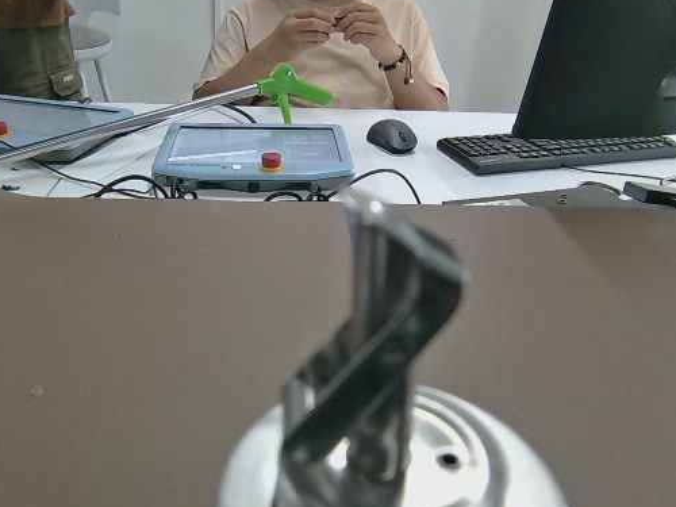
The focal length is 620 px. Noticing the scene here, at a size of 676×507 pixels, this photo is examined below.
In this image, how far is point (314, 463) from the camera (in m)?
0.184

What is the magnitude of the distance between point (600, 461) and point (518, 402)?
0.189 feet

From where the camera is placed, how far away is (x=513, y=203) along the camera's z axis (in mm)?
752

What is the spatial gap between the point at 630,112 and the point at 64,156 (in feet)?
2.605

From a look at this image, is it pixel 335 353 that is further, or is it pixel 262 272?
pixel 262 272

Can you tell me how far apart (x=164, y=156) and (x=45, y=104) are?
1.131ft

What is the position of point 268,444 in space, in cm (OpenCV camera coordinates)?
(-2.6, 7.0, 23.1)

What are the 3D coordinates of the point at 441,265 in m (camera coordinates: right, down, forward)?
(0.026, 0.003, 0.159)

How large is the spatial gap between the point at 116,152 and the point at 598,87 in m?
0.715

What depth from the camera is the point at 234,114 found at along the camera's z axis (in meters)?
1.158

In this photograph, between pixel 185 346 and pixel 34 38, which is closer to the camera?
pixel 185 346

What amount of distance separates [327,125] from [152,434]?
80.8cm

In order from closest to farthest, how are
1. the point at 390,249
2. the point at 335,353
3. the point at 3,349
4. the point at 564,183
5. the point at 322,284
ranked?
1. the point at 390,249
2. the point at 335,353
3. the point at 3,349
4. the point at 322,284
5. the point at 564,183

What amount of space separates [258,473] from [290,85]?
962mm

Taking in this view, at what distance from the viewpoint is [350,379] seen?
168mm

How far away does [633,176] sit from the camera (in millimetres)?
1053

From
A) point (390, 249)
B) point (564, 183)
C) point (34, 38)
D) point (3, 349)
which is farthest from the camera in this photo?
point (34, 38)

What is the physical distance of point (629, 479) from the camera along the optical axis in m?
0.353

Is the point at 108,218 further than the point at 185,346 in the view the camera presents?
Yes

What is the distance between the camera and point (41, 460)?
0.329m

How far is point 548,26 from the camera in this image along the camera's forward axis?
680mm

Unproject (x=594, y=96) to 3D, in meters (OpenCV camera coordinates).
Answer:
(0.299, -0.183, 0.742)

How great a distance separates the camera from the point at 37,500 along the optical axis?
30.8cm
